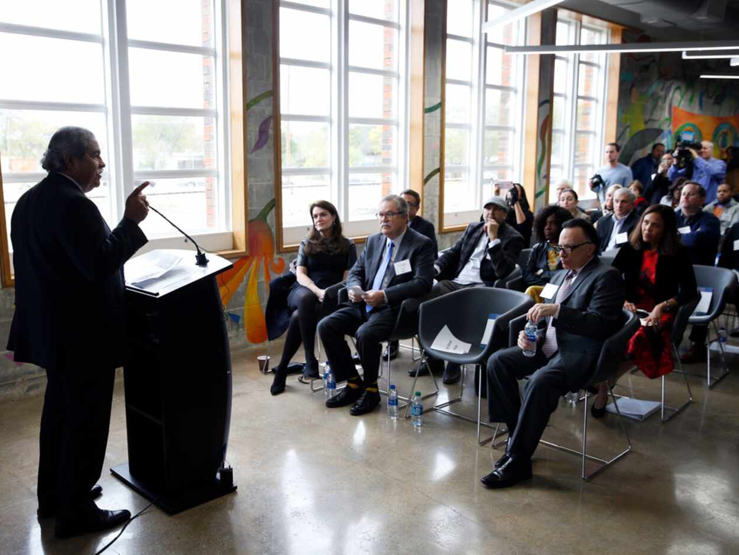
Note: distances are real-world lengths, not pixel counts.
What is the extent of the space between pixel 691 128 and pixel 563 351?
1115 cm

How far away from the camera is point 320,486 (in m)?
3.45

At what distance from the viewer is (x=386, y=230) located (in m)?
4.69

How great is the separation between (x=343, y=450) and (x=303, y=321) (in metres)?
1.30

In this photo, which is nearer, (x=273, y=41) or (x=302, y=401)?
(x=302, y=401)

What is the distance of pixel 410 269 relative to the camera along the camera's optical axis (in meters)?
4.66

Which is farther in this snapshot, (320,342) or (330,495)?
(320,342)

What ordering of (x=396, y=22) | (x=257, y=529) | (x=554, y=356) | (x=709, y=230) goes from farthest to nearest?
(x=396, y=22) → (x=709, y=230) → (x=554, y=356) → (x=257, y=529)

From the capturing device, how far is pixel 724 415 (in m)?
4.53

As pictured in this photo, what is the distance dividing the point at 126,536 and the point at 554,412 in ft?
9.35

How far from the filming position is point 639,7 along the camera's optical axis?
8209 millimetres

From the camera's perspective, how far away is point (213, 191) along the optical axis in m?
6.06

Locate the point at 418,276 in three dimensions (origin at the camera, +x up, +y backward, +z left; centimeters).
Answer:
(1, -464, -33)

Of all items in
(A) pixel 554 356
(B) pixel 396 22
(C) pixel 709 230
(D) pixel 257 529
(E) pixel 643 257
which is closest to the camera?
(D) pixel 257 529

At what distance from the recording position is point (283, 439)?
405 centimetres

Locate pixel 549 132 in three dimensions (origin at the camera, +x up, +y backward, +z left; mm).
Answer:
(2062, -9646, -2573)

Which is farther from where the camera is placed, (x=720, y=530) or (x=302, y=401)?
(x=302, y=401)

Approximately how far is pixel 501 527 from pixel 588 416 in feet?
5.57

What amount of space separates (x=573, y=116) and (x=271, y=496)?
8.85 meters

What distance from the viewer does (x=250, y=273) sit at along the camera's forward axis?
6.03 m

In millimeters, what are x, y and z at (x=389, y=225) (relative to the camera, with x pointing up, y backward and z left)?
(359, -4666, -135)

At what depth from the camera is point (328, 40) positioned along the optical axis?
6.82 metres

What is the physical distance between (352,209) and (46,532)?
487 centimetres
